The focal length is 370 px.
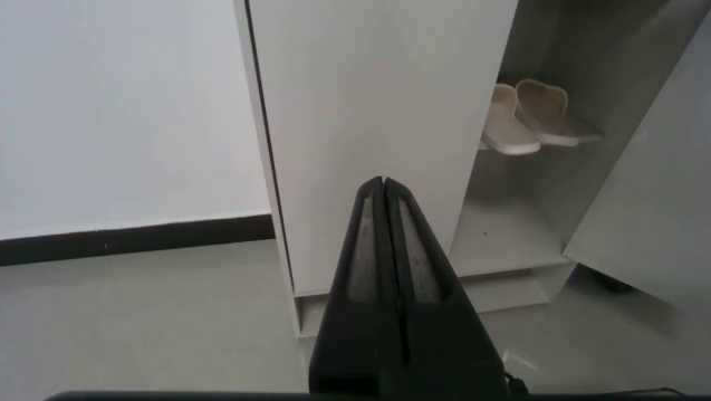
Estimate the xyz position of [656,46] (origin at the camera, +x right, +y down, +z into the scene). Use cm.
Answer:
(37.8, -19.3, 45.7)

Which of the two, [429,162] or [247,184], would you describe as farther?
[247,184]

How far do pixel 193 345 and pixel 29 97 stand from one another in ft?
1.617

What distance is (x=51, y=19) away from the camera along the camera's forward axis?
51.9 centimetres

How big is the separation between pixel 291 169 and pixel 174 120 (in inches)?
13.96

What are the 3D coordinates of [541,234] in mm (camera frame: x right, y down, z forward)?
(353, 64, 688)

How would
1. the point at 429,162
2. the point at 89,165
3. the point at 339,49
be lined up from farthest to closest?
the point at 89,165, the point at 429,162, the point at 339,49

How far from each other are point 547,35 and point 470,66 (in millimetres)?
397

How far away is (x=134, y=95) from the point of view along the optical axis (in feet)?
1.963

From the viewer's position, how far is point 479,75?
0.374 m

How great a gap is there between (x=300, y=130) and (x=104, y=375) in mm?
587

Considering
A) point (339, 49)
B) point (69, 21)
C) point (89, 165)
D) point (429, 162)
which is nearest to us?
point (339, 49)

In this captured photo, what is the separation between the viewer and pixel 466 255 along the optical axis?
651mm

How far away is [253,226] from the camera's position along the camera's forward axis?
0.805 meters

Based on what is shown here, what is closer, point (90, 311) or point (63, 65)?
point (63, 65)

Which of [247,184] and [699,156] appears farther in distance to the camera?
[247,184]

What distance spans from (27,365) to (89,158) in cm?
38.2

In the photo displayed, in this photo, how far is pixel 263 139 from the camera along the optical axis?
1.203ft

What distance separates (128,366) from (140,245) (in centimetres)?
25.9

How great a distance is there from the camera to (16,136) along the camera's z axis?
61.0cm

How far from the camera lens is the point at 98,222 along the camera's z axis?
0.740 metres

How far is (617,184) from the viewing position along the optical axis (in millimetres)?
519

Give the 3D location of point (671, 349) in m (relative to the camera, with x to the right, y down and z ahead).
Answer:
(0.606, 0.285, 0.690)
